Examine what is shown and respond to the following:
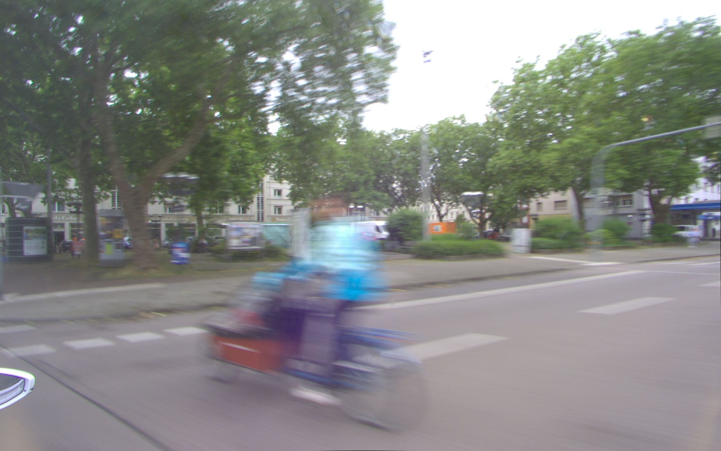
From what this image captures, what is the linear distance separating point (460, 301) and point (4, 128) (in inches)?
1120

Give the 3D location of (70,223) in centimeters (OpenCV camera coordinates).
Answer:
(-4172, -125, 5286)

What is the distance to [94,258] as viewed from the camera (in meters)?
20.6

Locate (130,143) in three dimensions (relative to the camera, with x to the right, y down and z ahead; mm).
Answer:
(-13046, -4848, 20833)

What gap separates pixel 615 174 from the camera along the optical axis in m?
31.2

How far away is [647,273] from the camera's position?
45.9 ft

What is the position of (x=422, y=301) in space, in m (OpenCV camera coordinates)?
(1.52, 1.64, 9.14)

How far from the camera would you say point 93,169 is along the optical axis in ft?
84.3

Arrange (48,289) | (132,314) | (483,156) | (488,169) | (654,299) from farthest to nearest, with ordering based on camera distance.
(483,156)
(488,169)
(48,289)
(654,299)
(132,314)

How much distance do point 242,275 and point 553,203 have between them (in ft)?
214

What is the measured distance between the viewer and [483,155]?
5212 centimetres

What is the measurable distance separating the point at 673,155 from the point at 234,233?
33.6 metres

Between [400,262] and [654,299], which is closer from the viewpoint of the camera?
[654,299]

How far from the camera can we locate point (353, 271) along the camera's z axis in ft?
9.28

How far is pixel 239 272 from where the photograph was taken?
14908 mm

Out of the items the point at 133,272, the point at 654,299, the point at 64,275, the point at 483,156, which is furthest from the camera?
the point at 483,156

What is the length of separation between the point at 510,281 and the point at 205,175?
1872cm

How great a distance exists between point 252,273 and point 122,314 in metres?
6.83

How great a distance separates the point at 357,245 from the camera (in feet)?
9.25

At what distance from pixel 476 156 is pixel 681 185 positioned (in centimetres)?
2593

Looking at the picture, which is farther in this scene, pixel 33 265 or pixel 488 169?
pixel 488 169

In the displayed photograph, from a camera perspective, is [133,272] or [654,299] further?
[133,272]

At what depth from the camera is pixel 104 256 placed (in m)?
18.1
